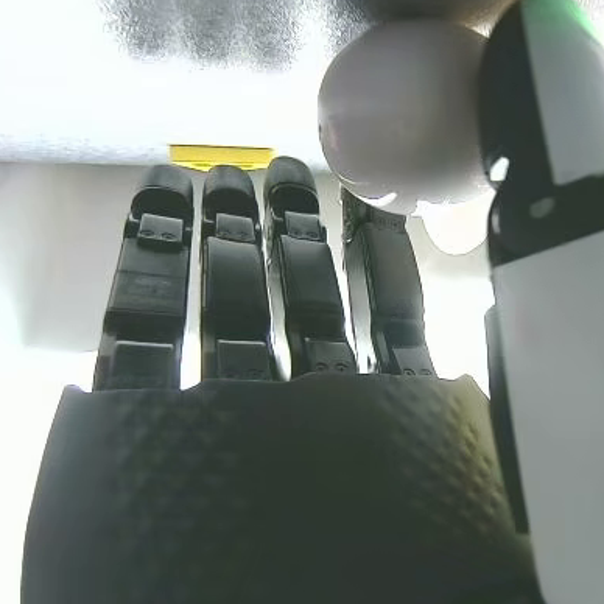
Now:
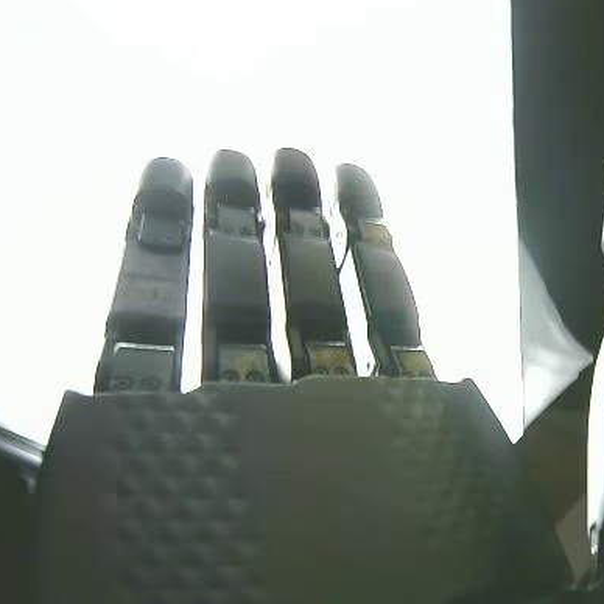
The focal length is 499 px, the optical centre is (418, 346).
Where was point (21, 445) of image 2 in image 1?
out of view
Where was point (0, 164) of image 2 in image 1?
[27, 494]
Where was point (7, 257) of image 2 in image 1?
[8, 574]
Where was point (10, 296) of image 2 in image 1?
out of view
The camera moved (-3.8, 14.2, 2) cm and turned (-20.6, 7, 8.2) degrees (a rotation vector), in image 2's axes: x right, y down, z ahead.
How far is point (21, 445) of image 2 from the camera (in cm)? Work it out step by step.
Match in image 1: out of view, so can't triangulate
Depth ≈ 36.4 cm
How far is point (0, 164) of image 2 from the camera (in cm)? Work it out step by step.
Match in image 1: (27, 494)
Lens distortion: too large to triangulate
Depth ≈ 29.9 cm
